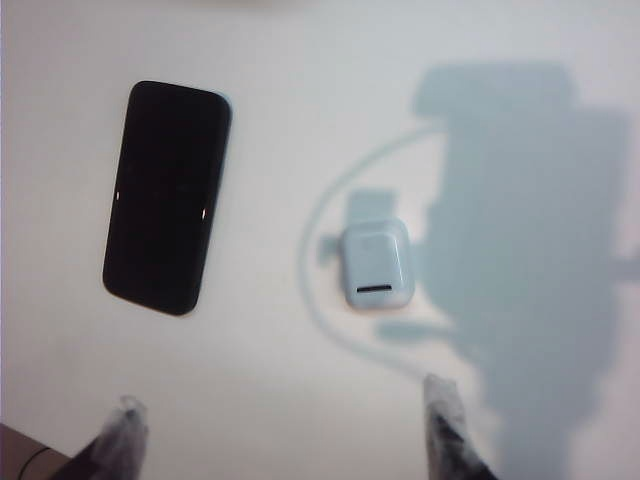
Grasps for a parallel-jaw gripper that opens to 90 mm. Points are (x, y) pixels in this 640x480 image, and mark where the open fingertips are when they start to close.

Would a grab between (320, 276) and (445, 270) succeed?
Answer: Yes

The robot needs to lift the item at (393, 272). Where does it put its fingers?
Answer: [[331, 268], [428, 257]]

